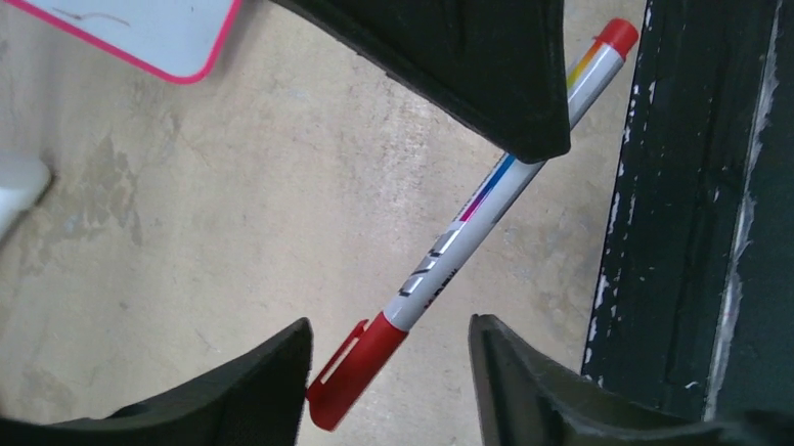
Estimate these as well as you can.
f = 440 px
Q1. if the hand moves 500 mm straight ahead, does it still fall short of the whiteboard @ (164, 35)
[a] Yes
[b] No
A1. b

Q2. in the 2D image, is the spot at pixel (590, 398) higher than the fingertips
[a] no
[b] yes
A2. a

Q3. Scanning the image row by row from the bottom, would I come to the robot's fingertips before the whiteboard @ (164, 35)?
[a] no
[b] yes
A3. b

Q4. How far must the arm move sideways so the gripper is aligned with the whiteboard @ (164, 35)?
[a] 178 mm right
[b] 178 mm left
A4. b

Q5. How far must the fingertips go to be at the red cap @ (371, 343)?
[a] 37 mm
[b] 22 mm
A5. b

